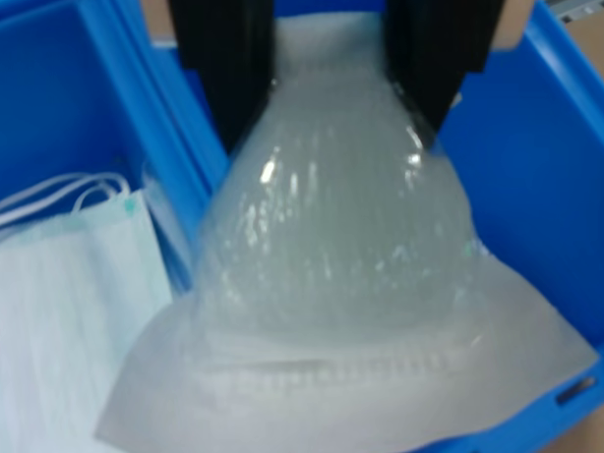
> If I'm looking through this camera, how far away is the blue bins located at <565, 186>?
25.5 cm
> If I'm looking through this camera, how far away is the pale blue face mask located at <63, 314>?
28.1 cm
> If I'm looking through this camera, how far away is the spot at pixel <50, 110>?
27.0 cm
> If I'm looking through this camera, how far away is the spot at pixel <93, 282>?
28.9 cm
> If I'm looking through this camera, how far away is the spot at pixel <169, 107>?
20.8 cm
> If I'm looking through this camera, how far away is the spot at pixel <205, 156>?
20.4 cm
